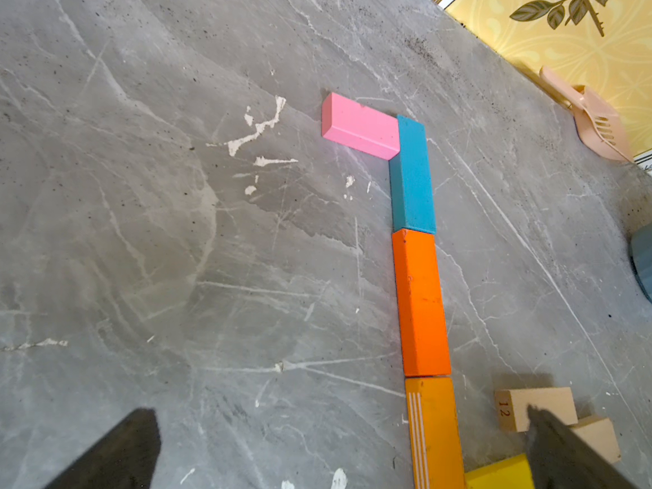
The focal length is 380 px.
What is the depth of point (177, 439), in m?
0.166
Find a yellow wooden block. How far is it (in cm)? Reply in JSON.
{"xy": [499, 484], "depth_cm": 23.3}
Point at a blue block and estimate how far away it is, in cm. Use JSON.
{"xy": [408, 167], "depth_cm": 28.4}
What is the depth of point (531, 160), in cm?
41.5
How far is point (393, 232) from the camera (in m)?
0.273
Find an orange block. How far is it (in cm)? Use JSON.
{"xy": [424, 336], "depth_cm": 24.1}
